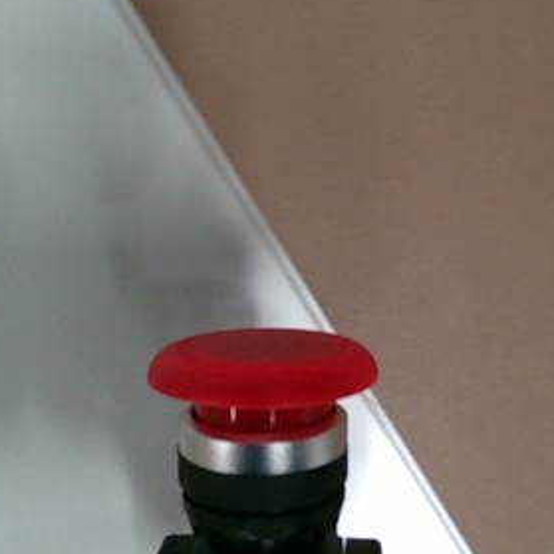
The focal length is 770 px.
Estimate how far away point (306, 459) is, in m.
0.13
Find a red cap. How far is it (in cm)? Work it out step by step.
Pixel: (257, 384)
Opposite edges: (151, 384), (372, 384)
Apparent size = 372 − 151 = 221 px
True size ≈ 4.0 cm
Distance from the camera = focal length × true size ÷ apparent size = 770 × 4.0 ÷ 221 = 13.9 cm
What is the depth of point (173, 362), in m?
0.14
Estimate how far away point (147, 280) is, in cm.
29.7
